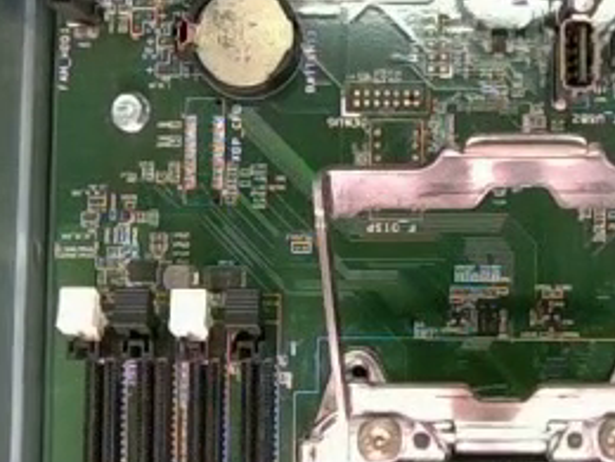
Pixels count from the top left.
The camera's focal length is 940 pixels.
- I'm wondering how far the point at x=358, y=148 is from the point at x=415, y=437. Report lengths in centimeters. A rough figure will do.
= 6
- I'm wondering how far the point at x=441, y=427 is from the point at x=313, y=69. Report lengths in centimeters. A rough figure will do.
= 8
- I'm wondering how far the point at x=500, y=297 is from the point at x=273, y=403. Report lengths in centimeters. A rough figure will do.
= 5
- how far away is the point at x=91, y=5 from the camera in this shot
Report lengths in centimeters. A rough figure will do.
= 20
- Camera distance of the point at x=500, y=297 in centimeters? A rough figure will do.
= 18
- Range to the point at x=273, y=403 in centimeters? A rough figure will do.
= 19
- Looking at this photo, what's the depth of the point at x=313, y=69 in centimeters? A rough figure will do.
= 19
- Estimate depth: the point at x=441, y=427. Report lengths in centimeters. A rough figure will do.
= 18
